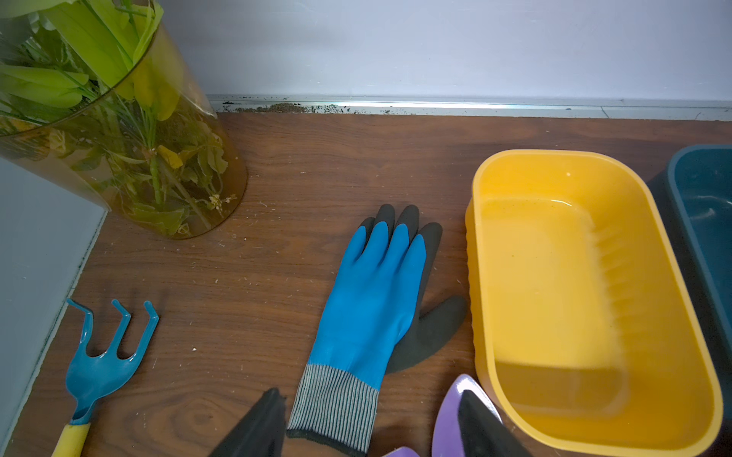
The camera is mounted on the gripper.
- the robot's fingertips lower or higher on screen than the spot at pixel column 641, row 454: Higher.
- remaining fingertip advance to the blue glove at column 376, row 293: 15.6 cm.
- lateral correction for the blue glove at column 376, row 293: Right.
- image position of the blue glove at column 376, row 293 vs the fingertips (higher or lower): Higher.
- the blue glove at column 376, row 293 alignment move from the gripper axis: Right: 1.0 cm; down: 7.5 cm.
